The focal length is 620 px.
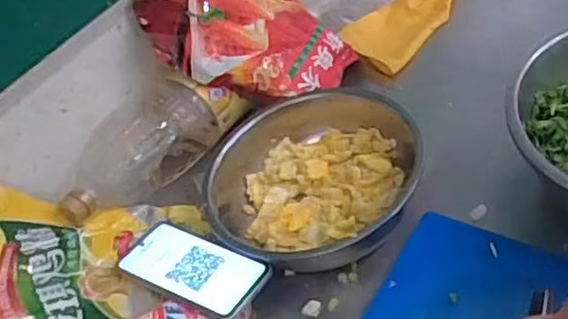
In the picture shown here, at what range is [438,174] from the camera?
2.552ft

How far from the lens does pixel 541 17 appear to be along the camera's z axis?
0.956 metres

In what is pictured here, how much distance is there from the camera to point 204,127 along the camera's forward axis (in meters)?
0.941

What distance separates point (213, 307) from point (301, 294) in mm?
93

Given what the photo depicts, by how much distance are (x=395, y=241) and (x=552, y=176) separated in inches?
8.66

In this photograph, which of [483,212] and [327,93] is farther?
[327,93]

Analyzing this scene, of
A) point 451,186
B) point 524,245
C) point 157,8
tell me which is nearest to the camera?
point 524,245

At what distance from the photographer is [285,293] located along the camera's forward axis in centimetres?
72.8

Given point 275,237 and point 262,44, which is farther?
point 262,44

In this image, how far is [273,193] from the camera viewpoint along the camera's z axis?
825mm

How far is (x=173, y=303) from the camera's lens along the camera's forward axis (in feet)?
2.367

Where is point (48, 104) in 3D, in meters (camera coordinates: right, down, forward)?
(-0.261, -0.067, 0.800)

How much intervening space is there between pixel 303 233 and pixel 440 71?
1.109ft

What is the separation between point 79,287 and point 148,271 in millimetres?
71

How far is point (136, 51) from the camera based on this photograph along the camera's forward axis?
87.1cm

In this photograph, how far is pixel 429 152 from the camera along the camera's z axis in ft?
2.646

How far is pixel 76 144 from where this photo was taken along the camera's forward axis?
2.737 feet

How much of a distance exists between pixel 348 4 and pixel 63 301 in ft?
1.871

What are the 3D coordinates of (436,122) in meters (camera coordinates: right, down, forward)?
(0.212, -0.051, 0.842)

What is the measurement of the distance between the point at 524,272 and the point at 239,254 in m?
0.319

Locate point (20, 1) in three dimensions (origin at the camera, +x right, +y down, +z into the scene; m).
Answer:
(-0.247, -0.156, 0.669)

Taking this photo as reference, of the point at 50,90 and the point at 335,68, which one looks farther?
the point at 335,68

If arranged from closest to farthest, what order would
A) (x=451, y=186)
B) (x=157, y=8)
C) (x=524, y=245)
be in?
(x=524, y=245), (x=451, y=186), (x=157, y=8)
